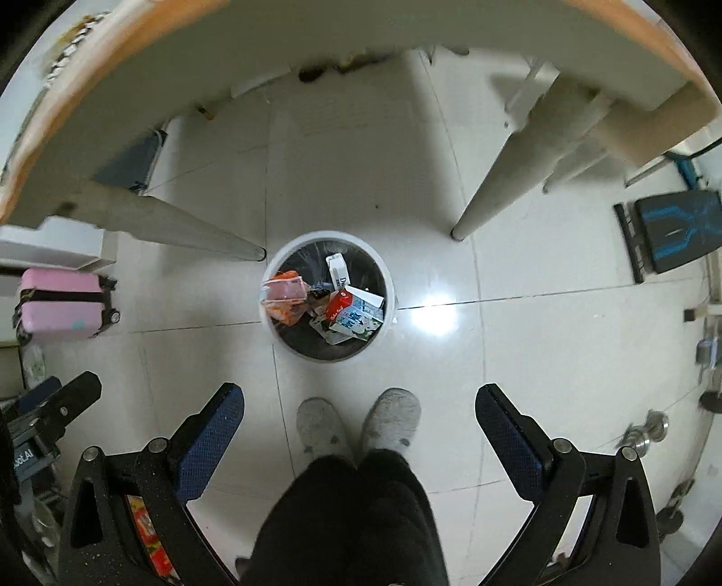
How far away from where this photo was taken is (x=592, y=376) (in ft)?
2.09

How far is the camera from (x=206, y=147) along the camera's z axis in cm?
79.1

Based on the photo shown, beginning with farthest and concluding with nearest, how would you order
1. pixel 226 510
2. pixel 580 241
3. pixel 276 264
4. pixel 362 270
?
1. pixel 226 510
2. pixel 580 241
3. pixel 362 270
4. pixel 276 264

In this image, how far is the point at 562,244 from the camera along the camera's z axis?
656 mm

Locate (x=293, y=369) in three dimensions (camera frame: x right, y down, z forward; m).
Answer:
(-0.182, 0.176, 0.740)

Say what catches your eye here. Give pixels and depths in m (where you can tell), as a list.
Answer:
- round white trash bin (391, 288): 0.465 m
- pink suitcase (62, 304)
- small white box (339, 270): 0.533 m

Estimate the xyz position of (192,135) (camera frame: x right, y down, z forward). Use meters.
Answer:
(-0.658, -0.674, 0.804)

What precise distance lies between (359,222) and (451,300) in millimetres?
318

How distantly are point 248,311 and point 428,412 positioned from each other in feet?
1.88

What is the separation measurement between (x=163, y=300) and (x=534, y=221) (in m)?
1.22

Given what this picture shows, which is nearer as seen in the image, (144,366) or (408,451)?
(408,451)

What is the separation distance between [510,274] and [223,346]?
850 millimetres

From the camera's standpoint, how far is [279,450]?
2.447 feet

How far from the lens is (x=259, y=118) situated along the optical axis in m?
0.77

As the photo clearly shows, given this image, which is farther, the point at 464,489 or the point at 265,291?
the point at 464,489

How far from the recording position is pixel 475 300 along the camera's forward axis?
688 mm

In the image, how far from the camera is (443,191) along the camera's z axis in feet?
2.29

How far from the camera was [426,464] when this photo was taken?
698 mm
